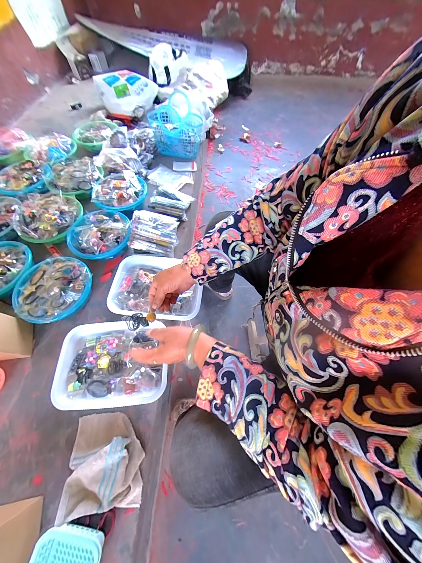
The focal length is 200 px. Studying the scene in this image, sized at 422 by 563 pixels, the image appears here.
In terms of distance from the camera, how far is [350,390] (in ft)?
0.601

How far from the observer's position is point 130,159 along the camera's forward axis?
94.6 centimetres

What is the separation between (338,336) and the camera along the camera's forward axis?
15.7 cm

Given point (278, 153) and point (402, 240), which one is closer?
point (402, 240)

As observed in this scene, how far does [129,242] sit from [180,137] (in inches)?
26.54

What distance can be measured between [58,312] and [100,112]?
1368mm

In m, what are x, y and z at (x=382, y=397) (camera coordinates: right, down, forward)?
(0.139, 0.094, 0.158)

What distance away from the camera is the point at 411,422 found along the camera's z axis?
0.420 ft

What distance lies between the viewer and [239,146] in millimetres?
1485

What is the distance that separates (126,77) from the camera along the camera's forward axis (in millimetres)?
1304

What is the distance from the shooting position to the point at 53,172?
921 millimetres

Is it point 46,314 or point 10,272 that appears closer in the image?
point 46,314

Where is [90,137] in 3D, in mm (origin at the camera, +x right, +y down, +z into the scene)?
(-648, -778, 1052)

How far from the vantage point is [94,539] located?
407 mm

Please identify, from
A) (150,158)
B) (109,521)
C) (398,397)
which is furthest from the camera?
(150,158)

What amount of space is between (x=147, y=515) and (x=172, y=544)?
0.548 feet

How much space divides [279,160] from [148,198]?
3.678 feet

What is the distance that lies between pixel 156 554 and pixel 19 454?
1.510 feet

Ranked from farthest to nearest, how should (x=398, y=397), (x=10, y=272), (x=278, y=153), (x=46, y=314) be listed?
1. (x=278, y=153)
2. (x=10, y=272)
3. (x=46, y=314)
4. (x=398, y=397)

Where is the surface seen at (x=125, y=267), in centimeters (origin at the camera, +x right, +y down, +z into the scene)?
(-29.7, -4.9, 68.1)

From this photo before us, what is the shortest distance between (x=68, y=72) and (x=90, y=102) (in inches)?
21.82

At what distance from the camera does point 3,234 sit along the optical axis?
751 millimetres

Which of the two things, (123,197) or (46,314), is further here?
(123,197)
